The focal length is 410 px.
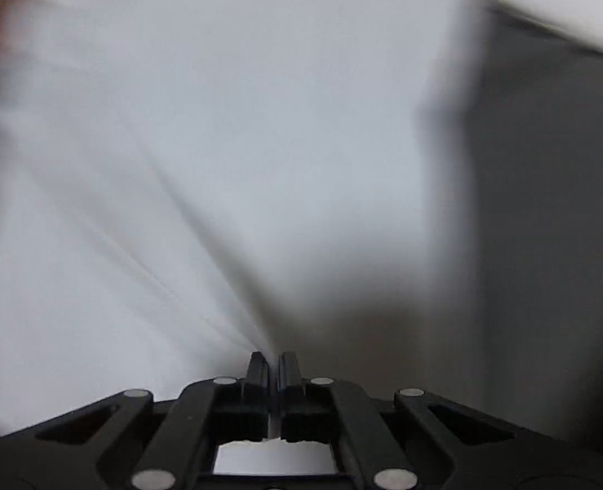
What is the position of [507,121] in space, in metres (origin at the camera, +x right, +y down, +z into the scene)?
(0.117, -0.070, 0.207)

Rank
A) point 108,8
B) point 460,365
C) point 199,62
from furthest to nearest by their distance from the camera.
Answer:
point 108,8, point 199,62, point 460,365

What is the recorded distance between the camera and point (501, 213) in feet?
0.667

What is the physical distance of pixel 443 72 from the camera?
0.219m

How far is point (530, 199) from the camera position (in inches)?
7.87

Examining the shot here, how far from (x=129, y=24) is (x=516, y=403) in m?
0.408

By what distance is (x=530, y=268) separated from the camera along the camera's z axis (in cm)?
19.6

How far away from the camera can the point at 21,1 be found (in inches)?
14.38

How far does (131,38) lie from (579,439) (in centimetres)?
43.7

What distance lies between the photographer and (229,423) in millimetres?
89

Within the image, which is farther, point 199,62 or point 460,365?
point 199,62

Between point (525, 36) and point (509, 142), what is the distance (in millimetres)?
76

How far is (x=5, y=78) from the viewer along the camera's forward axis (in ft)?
1.218

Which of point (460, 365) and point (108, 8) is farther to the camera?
point (108, 8)

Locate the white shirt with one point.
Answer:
(212,131)

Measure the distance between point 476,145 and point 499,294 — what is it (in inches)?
3.21

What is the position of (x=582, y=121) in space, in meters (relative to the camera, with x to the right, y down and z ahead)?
(0.166, -0.074, 0.195)

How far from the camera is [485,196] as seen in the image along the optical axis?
0.207 m
